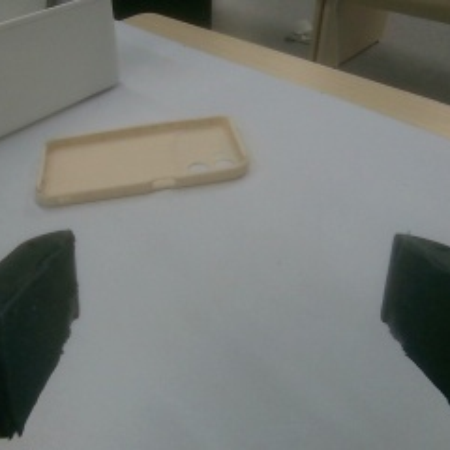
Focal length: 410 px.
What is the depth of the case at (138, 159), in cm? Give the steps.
Real size: about 16.9 cm
Edge pixels: (40, 175), (242, 144)
Size in the image = sqrt((242 - 40)^2 + (175 - 144)^2) = 204 px
Depth = focal length * real size / size in the image = 410 * 16.9 / 204 = 34.0 cm
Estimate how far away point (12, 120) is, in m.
0.38
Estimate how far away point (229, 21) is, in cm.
249.5
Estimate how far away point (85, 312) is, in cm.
24.2
